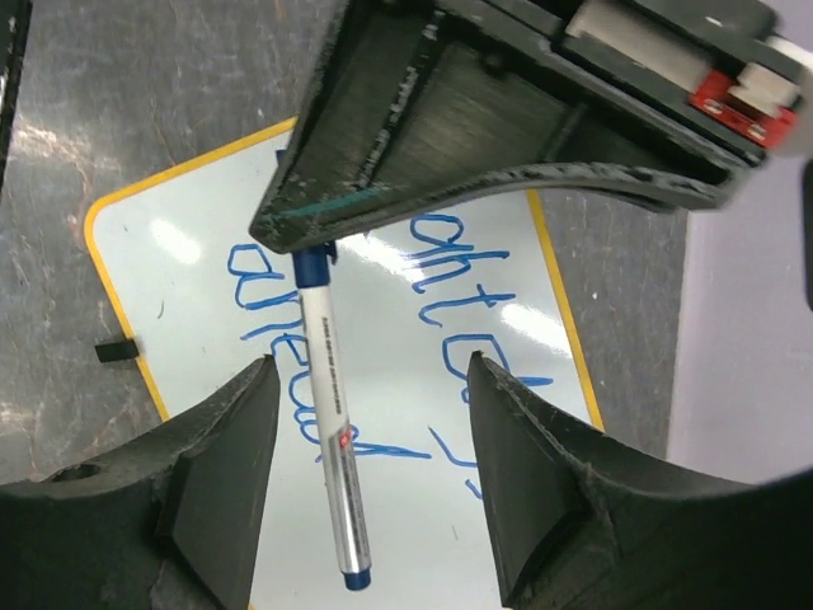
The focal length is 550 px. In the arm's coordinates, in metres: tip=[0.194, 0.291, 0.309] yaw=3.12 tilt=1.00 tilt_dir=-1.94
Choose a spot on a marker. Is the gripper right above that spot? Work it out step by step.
Marker: pixel (310, 259)
Where the gripper would land: (337, 362)
Gap right in the picture: about -0.011 m
Gap up in the picture: about 0.031 m
Picture right, in the arm's axes = (cos(yaw), sin(yaw)) = (cos(3.12), sin(3.12)) = (-1.000, 0.022)
Picture up, in the arm's axes = (-sin(yaw), cos(yaw)) = (-0.022, -1.000)
Move = gap right * picture right + gap up * picture up = -0.011 * (-1.000, 0.022) + 0.031 * (-0.022, -1.000) = (0.010, -0.031) m
New position = tip + move = (0.194, 0.291) + (0.010, -0.031) = (0.204, 0.260) m
Length of the move = sqrt(0.010^2 + (-0.031)^2) = 0.033 m
Lined up (within 0.02 m)? 0.033 >= 0.02, so no
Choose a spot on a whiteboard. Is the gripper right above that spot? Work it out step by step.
Whiteboard: pixel (445, 280)
Where the gripper would land: (337, 362)
Gap right in the picture: about 0.114 m
Gap up in the picture: about 0.036 m
Picture right, in the arm's axes = (cos(yaw), sin(yaw)) = (cos(3.12), sin(3.12)) = (-1.000, 0.022)
Picture up, in the arm's axes = (-sin(yaw), cos(yaw)) = (-0.022, -1.000)
Move = gap right * picture right + gap up * picture up = 0.114 * (-1.000, 0.022) + 0.036 * (-0.022, -1.000) = (-0.115, -0.033) m
New position = tip + move = (0.194, 0.291) + (-0.115, -0.033) = (0.079, 0.258) m
Length of the move = sqrt((-0.115)^2 + (-0.033)^2) = 0.120 m
Lined up (within 0.02 m)? 0.120 >= 0.02, so no
